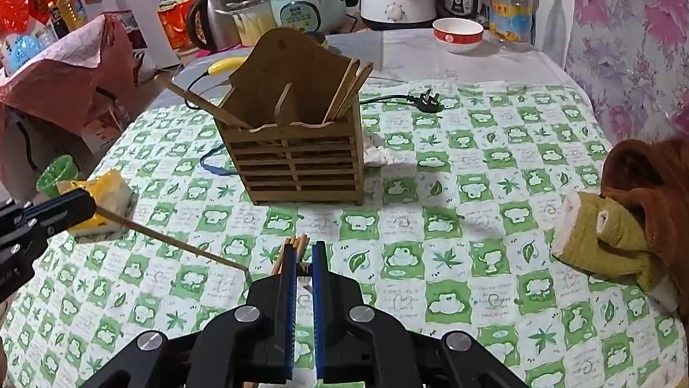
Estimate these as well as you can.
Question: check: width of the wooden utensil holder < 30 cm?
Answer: yes

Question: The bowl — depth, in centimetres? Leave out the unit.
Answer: 55.9

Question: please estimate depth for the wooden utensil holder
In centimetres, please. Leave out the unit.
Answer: 32.1

